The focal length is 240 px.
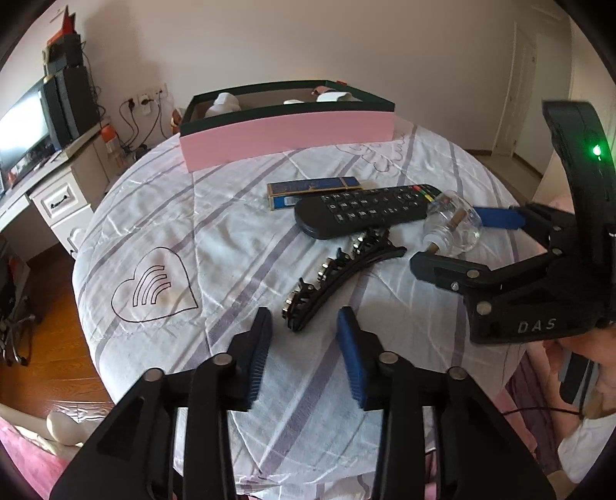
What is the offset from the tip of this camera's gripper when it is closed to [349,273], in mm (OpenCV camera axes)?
(27, -23, 4)

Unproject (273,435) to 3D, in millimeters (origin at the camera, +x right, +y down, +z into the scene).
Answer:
(-13, 81, 81)

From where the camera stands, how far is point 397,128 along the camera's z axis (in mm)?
335

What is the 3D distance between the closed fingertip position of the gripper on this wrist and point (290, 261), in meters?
0.035

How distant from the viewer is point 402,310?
12.2 cm

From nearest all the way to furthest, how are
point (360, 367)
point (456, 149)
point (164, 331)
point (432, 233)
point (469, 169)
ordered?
point (360, 367) → point (164, 331) → point (432, 233) → point (469, 169) → point (456, 149)

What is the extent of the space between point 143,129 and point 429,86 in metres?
2.050

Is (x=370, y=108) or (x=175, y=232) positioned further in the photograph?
(x=370, y=108)

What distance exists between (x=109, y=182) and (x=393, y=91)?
1869 mm

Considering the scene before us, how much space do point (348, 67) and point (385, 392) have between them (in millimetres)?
1633

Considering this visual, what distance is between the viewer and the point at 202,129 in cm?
21.4

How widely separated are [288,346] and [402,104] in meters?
1.928

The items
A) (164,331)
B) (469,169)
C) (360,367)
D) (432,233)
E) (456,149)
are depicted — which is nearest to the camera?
(360,367)

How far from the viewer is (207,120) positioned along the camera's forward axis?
210 mm

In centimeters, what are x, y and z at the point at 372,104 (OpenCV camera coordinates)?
(9.0, -19.1, 25.3)

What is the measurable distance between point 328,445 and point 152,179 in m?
0.297

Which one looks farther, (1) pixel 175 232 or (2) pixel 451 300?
(1) pixel 175 232

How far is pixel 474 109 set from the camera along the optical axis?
163.3 cm

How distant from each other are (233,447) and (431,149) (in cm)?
38.1

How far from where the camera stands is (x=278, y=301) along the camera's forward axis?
5.06 inches

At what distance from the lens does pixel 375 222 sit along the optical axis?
0.158 meters

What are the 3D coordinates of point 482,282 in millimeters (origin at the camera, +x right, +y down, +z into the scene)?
(86, 14, 89)

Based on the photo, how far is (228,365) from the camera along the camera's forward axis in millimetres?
70

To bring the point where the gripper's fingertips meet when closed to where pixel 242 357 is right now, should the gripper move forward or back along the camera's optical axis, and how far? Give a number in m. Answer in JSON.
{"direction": "back", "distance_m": 0.054}

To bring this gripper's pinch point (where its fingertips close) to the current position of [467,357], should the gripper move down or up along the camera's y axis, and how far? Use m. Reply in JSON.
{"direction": "down", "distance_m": 0.023}

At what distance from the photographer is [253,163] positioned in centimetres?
24.1

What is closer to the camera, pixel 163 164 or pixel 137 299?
pixel 137 299
